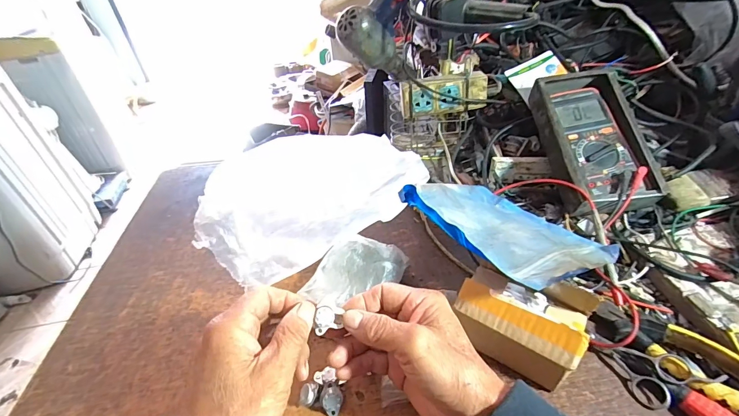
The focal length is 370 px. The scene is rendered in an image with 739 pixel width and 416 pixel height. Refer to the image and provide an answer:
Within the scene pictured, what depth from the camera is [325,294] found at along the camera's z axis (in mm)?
417

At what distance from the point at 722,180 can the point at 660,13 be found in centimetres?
45.2

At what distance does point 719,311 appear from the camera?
36.0cm

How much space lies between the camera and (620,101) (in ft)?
1.695

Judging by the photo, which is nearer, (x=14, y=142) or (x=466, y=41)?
(x=466, y=41)

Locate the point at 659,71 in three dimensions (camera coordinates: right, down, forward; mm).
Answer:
(524, -245, 661)

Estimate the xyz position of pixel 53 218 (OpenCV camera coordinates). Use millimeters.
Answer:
(-1408, 46, 1630)

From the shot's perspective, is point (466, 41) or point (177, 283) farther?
point (466, 41)

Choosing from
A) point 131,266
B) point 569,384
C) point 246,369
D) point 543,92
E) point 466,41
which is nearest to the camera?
point 246,369

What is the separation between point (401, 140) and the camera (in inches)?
27.28

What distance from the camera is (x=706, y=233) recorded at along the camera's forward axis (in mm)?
465

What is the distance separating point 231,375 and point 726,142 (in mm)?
697

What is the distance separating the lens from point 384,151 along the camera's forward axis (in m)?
0.530

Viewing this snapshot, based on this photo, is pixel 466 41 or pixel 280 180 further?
pixel 466 41

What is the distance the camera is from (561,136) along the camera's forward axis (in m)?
0.507

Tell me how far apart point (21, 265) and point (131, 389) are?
1.649 metres

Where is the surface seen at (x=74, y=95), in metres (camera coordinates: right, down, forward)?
(-1.633, -0.623, 2.028)

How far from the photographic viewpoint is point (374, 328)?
282mm

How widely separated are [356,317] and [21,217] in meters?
1.811

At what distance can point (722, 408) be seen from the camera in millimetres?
298

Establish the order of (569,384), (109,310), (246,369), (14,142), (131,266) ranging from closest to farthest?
(246,369) < (569,384) < (109,310) < (131,266) < (14,142)

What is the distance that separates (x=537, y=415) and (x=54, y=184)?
6.999 feet

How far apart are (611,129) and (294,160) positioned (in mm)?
457
